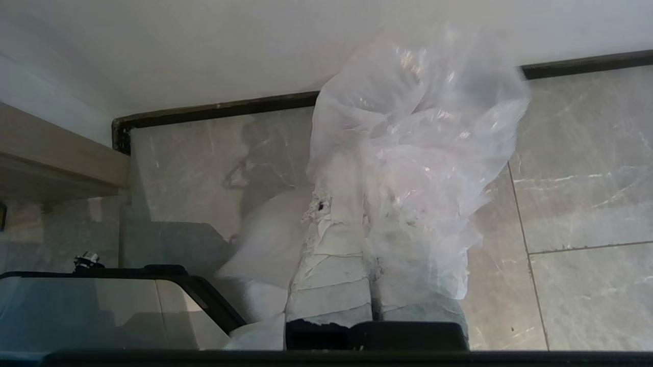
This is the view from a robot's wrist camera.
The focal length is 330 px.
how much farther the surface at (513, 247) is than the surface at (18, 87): 5.6 inches
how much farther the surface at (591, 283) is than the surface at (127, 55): 4.6 inches
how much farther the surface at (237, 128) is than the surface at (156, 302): 12.4 inches
